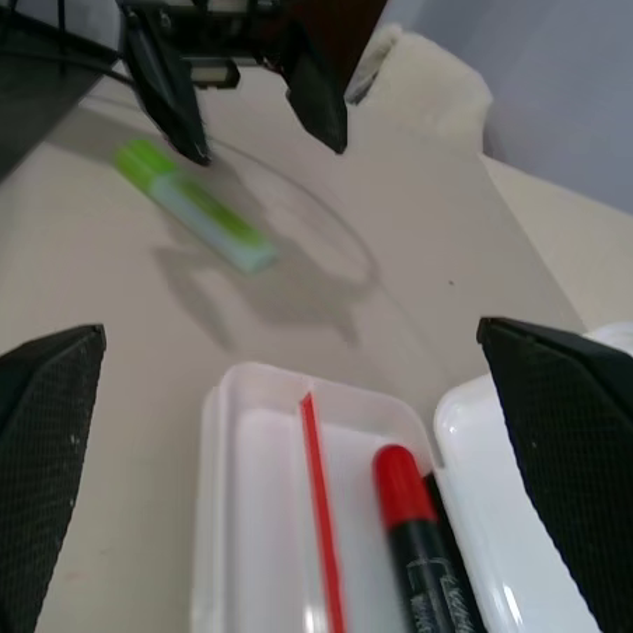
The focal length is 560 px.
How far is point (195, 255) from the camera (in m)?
0.288
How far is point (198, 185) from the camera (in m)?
0.324
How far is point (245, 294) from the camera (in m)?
0.281
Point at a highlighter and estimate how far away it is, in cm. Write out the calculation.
Location: (196, 205)
Edges: (122, 147), (265, 265)
Size in the image = √((265 - 122)² + (265 - 147)²) = 185 px
Physical size ≈ 11.0 cm
Distance from the camera = focal length × physical size / size in the image = 560 × 11.0 / 185 = 33.3 cm
